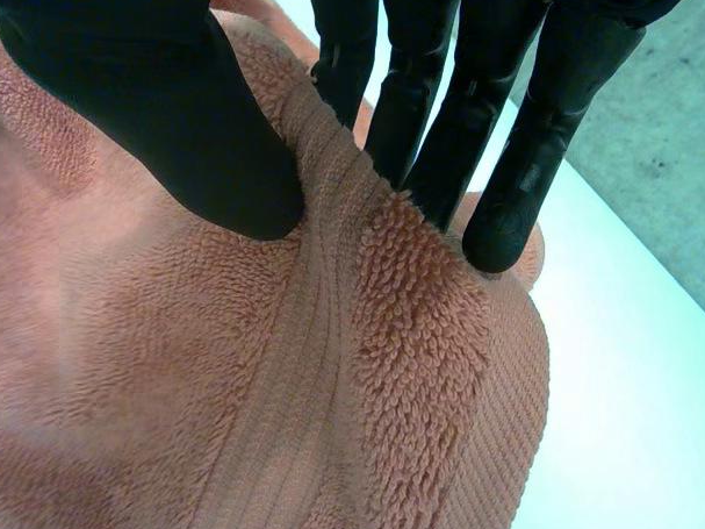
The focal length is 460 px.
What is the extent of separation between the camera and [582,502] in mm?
349

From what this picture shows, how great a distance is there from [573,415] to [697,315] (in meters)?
0.284

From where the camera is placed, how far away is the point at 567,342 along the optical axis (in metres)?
0.428

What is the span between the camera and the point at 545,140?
0.365ft

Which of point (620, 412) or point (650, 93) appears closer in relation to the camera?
point (620, 412)

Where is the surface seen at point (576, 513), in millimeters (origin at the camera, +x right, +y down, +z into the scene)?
(168, 187, 342)

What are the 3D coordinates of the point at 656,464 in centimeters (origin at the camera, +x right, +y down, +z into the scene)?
(26.0, 17.1, 38.9)

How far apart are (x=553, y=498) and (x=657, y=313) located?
276 millimetres

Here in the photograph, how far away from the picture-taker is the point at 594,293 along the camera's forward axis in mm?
475

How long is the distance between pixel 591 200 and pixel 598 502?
0.369 m

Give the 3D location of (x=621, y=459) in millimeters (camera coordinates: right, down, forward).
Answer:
(226, 164, 382)

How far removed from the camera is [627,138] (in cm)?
57.8

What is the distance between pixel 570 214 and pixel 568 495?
309 mm

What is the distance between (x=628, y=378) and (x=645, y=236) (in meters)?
0.246

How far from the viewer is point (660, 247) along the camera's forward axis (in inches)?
22.96

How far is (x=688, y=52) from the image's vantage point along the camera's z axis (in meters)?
0.518

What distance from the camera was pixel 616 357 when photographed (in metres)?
0.440

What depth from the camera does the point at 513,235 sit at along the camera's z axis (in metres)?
0.111

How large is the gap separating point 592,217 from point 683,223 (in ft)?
0.384

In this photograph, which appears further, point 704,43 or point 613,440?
point 704,43
